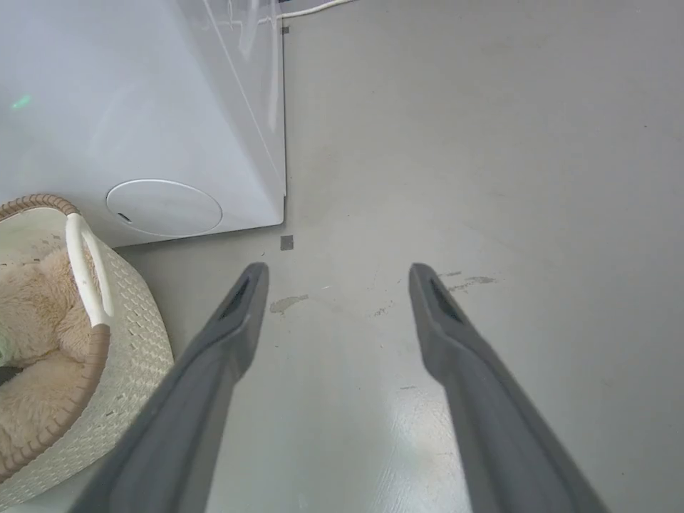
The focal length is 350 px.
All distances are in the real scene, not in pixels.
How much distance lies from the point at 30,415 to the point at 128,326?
0.125 meters

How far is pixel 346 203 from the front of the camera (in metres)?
0.457

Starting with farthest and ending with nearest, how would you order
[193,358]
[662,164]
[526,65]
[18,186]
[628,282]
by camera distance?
[526,65], [662,164], [628,282], [18,186], [193,358]

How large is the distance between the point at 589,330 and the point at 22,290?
1.827ft

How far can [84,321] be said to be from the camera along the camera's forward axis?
0.314 meters

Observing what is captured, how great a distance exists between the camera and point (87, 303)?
0.240 meters

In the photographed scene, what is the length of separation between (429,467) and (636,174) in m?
0.425

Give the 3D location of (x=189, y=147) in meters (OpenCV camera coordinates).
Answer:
(-0.127, -0.090, 0.282)

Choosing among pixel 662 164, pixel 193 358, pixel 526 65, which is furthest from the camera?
pixel 526 65

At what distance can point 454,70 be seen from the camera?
53.4cm

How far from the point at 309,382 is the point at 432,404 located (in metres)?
0.126

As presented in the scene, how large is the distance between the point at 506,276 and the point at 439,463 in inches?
8.13

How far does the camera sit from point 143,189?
323mm

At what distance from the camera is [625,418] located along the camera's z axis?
32.6 centimetres

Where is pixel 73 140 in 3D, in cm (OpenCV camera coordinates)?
(-21.1, -9.2, 26.0)

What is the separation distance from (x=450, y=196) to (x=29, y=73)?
41.6 centimetres

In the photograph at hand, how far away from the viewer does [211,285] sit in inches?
16.60

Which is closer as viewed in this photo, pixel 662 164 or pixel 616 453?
pixel 616 453

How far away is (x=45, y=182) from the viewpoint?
29.8 cm

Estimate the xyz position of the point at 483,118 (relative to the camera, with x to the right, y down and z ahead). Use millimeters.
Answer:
(198, -194, 491)

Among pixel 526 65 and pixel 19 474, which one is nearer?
pixel 19 474

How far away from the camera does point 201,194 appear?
341mm

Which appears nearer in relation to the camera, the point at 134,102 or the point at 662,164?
the point at 134,102
